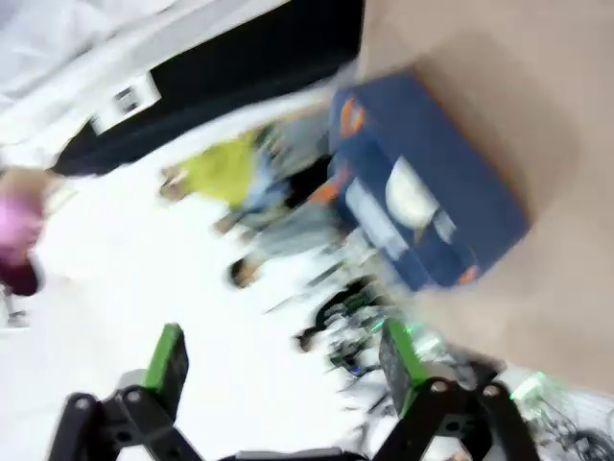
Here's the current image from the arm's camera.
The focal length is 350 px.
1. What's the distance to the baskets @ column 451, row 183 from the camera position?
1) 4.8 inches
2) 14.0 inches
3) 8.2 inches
2
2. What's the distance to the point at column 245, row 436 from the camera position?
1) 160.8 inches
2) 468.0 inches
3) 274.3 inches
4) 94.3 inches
1
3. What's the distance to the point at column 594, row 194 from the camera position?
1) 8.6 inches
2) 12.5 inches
1
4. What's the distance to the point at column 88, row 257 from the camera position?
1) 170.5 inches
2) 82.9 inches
1
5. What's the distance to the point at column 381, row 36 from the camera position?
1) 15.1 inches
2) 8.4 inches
1
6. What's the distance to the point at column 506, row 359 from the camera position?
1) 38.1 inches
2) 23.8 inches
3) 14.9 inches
2
